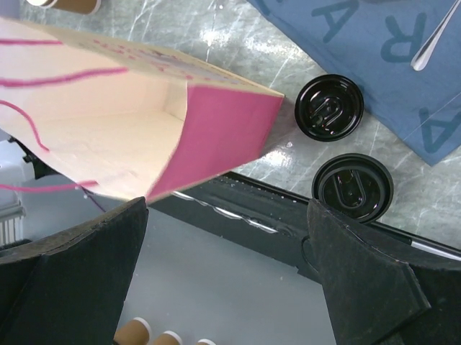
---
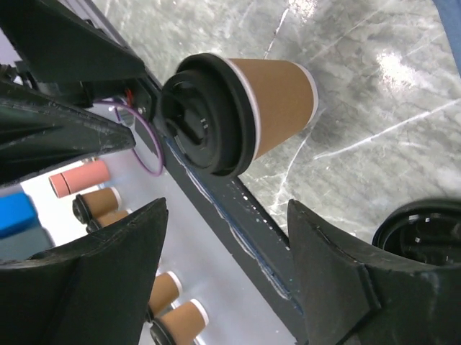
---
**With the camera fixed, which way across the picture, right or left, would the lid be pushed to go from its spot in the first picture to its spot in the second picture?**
Left.

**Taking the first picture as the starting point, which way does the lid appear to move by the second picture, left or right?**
Left.

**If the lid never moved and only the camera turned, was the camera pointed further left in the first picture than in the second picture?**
Yes.

